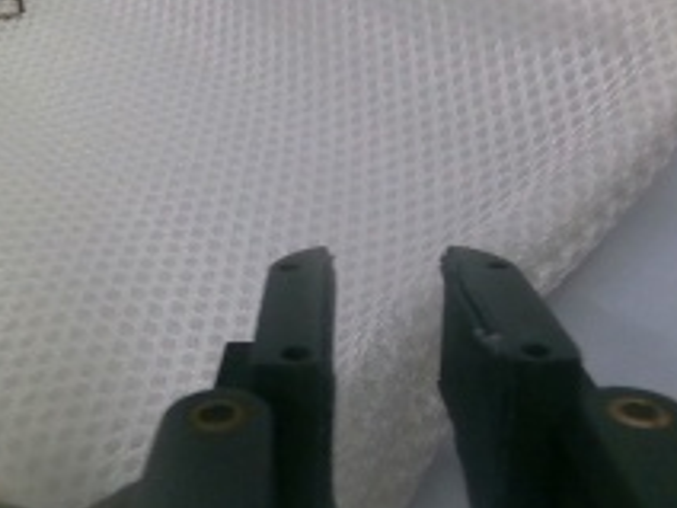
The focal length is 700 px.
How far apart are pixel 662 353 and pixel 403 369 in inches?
2.45

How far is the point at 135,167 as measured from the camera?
156 millimetres

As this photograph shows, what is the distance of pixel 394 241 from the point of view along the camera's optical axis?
0.130m

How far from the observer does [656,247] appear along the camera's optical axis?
5.68 inches

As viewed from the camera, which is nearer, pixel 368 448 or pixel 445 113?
pixel 368 448

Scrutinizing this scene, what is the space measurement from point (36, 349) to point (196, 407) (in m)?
0.050

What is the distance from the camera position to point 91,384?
10.6 centimetres

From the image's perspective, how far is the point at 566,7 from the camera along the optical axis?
16.3 centimetres

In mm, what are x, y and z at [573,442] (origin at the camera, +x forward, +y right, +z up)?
(68, 23, -19)

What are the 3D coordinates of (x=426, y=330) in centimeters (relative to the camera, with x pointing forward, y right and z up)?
(10.0, 1.3, -1.1)

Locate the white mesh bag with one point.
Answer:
(180,123)

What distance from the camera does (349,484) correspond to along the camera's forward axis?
9.1 cm

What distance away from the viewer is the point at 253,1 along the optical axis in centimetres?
19.4

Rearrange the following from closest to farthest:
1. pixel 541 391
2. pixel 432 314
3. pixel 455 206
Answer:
pixel 541 391, pixel 432 314, pixel 455 206

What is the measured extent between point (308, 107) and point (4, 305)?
0.274 feet

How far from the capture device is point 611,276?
14.0 cm

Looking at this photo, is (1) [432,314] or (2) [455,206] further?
(2) [455,206]

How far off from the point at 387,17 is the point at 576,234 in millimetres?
85
